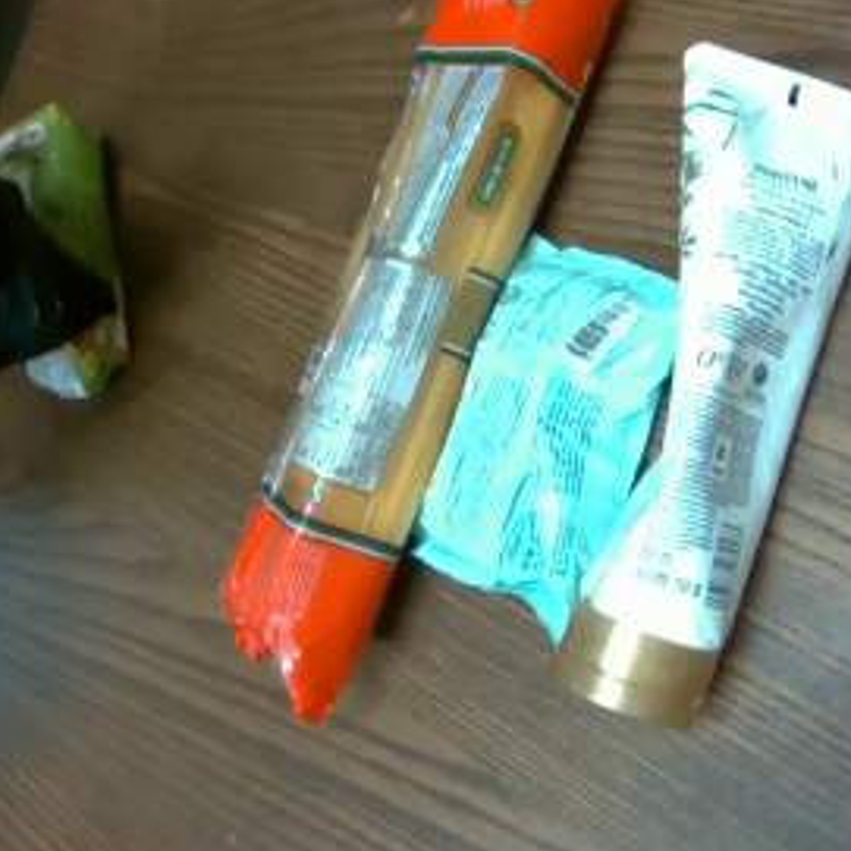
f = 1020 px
**If this image were split down the middle into two tiles, which tile would hold the teal packet at (573,359), left or right?**
Right.

**A person faces the camera. To push the teal packet at (573,359) toward the white tube, which way should they slide it, their right or left?**
Left.

**After exchanging the two side halves of this picture, would the right half contain the white tube?**
No.

**If a banner gradually covered the image from the bottom up, which of the white tube or the gold cap at (629,670) would be hidden first?**
The gold cap.

